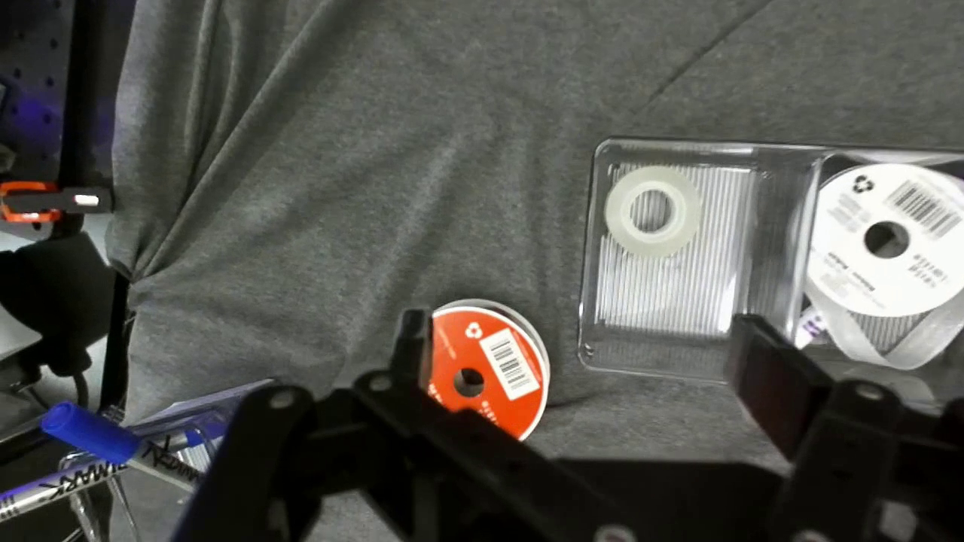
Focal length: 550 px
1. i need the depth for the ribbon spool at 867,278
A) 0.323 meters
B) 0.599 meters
A
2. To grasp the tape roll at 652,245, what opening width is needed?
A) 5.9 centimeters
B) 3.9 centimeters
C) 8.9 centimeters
A
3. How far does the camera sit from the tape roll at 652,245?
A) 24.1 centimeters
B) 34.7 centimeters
B
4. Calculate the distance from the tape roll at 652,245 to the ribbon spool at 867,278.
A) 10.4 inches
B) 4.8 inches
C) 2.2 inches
B
